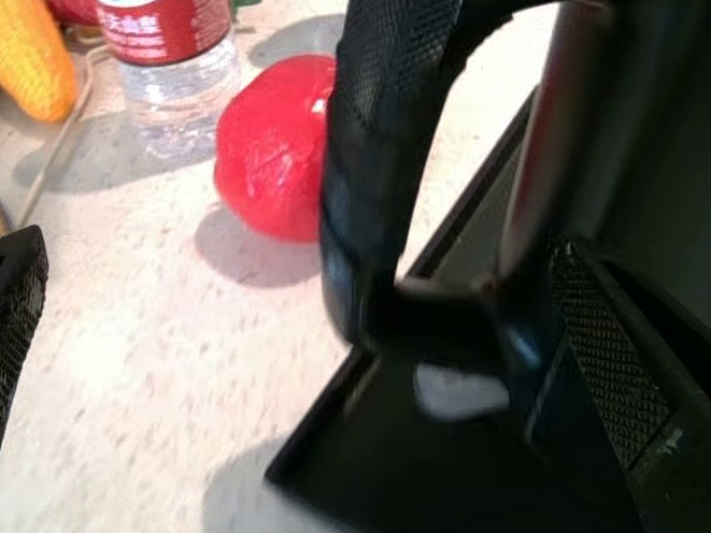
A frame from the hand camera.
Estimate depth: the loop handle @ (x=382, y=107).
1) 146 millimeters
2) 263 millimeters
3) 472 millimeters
1)
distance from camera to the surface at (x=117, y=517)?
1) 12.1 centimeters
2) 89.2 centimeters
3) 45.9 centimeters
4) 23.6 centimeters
4)
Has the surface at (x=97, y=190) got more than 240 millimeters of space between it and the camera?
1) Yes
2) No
1)
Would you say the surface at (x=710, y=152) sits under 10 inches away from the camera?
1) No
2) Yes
2)
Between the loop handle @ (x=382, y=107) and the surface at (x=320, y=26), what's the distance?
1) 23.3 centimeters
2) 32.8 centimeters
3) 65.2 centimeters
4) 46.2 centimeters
2)
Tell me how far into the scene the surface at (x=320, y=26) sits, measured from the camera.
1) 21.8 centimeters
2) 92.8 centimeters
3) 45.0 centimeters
3)
